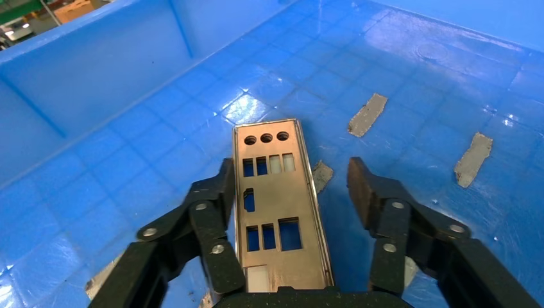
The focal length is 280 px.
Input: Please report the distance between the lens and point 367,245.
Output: The estimated depth of point 367,245 from the camera is 15.9cm.
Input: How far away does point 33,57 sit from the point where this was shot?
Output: The camera is separated from point 33,57 by 18.7cm.
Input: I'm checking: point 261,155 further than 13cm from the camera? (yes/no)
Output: Yes.
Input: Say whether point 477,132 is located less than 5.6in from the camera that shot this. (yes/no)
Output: No.
